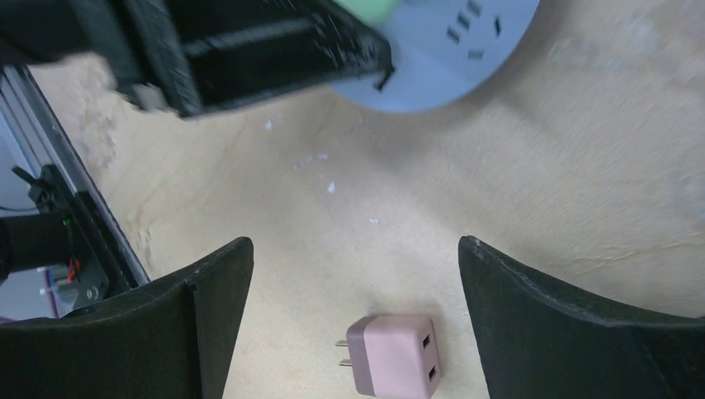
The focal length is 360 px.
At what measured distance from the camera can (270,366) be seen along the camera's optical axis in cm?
28.6

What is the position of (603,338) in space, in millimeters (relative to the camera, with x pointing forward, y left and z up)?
(61, -42, -23)

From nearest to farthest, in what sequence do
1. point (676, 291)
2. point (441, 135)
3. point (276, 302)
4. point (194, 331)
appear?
point (194, 331)
point (676, 291)
point (441, 135)
point (276, 302)

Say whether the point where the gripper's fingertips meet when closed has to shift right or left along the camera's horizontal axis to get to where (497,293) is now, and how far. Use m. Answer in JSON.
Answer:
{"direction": "right", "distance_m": 0.043}

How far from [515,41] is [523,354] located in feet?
0.387

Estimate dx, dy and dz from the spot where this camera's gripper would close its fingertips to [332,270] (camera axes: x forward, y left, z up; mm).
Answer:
(96, 16, -29)

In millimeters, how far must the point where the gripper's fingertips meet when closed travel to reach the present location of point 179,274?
69

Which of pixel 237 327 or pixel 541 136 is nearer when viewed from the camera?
pixel 237 327

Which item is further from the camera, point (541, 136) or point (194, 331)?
point (541, 136)

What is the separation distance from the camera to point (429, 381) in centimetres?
19.6

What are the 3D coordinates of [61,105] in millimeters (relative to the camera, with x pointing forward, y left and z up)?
(443, 370, 124)

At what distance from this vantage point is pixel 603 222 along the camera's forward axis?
16.3 cm

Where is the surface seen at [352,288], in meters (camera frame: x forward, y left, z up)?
(0.238, 0.005, -0.054)

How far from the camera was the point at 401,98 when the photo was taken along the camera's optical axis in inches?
6.47

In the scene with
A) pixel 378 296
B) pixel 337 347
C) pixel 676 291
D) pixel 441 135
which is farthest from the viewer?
pixel 337 347

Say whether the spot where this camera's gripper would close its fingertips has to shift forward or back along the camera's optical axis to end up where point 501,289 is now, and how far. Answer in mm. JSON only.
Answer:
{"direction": "back", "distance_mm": 46}

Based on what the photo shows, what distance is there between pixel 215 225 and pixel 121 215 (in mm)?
158

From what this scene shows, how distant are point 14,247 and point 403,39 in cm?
45.2

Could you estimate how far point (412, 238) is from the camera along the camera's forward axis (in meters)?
0.213

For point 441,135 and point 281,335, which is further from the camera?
point 281,335

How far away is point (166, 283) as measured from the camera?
0.307 ft

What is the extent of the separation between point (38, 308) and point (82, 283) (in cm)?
14.5

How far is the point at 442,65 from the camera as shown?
15.5 cm

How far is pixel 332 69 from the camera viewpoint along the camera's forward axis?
0.144 meters

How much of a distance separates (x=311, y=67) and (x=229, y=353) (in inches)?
4.32

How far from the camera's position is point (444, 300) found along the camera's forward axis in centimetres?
20.6

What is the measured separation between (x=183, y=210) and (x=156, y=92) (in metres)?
0.230
